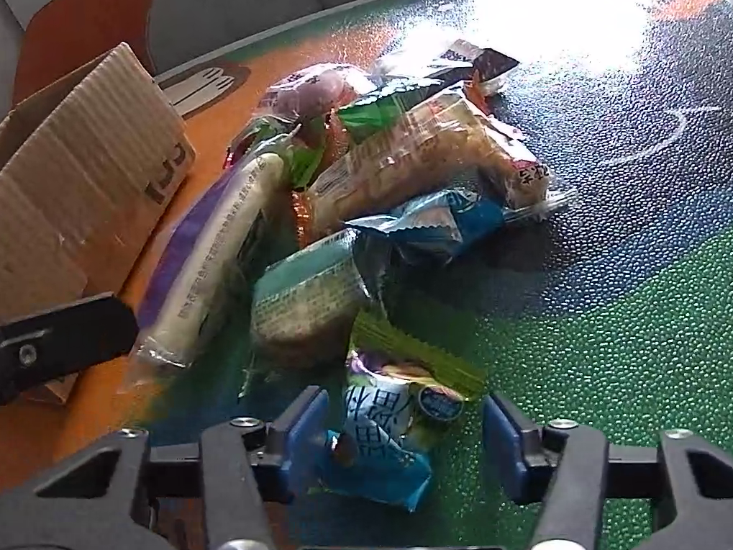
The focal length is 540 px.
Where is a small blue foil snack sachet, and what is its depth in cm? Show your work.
Pixel: (405, 395)
Edges: (346, 494), (426, 343)
Size in the image = sqrt((426 - 346)**2 + (494 - 343)**2) = 171 px
True size ~ 5.2 cm
Depth = focal length * true size / size in the image = 540 * 5.2 / 171 = 16.4 cm
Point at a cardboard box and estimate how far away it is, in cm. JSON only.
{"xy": [49, 217], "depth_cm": 21.9}
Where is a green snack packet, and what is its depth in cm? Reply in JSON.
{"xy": [372, 113], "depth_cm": 23.6}
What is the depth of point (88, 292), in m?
0.239
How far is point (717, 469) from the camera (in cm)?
7.3
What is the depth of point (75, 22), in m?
0.797
